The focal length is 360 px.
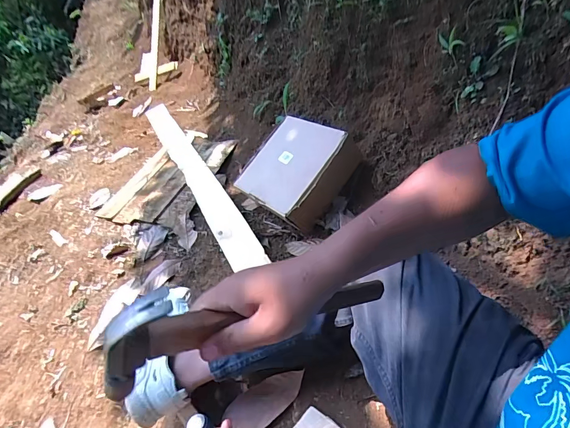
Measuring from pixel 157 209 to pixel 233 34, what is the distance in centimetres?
83.0

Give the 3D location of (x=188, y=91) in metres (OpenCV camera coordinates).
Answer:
(-0.477, -0.613, 1.857)

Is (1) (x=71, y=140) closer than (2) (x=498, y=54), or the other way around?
(2) (x=498, y=54)

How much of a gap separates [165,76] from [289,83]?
3.741 feet

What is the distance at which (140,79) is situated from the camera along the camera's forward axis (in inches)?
83.60

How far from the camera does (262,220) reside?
3.315 feet

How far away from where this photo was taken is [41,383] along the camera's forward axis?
2.768 ft

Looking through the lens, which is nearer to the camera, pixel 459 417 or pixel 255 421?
pixel 459 417

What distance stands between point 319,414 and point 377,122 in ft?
2.262

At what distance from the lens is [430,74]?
0.762 m

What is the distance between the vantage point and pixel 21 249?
1.198 meters

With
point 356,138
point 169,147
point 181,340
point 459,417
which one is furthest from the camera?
point 169,147

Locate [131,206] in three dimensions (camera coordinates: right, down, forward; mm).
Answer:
(-494, -23, 1218)

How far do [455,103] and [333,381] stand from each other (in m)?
0.594

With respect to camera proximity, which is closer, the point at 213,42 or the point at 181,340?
the point at 181,340

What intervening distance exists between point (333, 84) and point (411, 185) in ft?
2.480

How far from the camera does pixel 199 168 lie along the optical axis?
4.042 ft

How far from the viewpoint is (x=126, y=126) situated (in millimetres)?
1799

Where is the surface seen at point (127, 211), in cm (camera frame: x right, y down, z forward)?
(-50.2, -0.7, 120.7)

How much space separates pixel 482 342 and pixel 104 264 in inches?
38.39

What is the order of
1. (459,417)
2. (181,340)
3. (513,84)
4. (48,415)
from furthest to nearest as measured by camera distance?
(48,415), (513,84), (459,417), (181,340)

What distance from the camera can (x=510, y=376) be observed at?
0.384 m

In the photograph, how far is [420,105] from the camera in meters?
0.794
